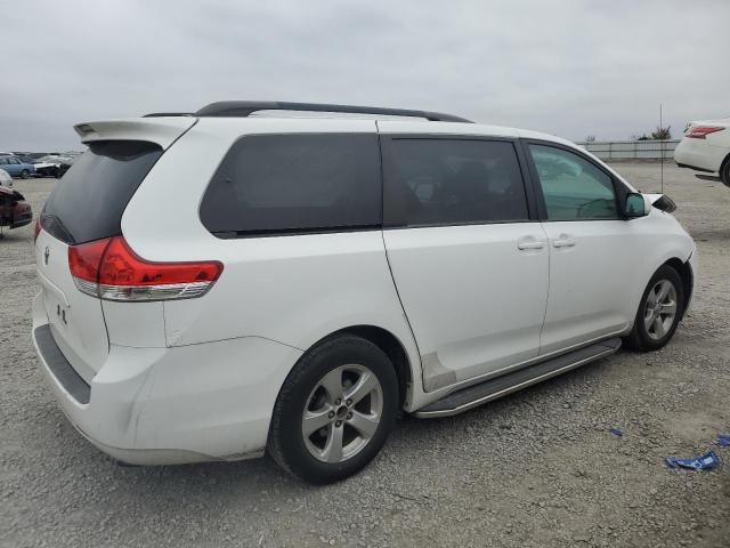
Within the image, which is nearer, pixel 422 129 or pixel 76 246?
pixel 76 246

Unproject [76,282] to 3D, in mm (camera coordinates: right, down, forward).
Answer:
(-1168, 35, 2455)

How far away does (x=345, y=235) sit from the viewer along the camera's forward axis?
9.02 feet

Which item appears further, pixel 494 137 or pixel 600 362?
pixel 600 362

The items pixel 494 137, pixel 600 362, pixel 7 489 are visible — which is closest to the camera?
pixel 7 489

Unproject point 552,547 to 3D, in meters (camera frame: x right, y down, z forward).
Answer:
(0.75, 1.10, 2.44)

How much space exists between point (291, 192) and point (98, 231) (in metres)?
0.80

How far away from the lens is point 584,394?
3.91 metres

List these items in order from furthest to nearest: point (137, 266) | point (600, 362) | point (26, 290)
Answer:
point (26, 290)
point (600, 362)
point (137, 266)

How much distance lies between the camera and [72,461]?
10.1 ft

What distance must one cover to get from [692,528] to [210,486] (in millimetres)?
2140

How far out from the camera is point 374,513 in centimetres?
267

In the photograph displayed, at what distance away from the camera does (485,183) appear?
3.43 m

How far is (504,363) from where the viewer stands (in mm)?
3463

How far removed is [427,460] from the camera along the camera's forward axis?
10.2 feet

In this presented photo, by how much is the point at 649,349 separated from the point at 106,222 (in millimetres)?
3954

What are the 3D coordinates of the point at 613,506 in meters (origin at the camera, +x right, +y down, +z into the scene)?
(1.11, 1.04, 2.71)

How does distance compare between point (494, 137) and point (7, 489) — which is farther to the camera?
point (494, 137)

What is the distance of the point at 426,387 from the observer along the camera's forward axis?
3.10m

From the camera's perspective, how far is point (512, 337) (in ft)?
11.4

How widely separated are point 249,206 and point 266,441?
0.99 metres

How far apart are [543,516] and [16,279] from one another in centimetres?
700

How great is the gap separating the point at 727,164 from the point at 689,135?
884 mm
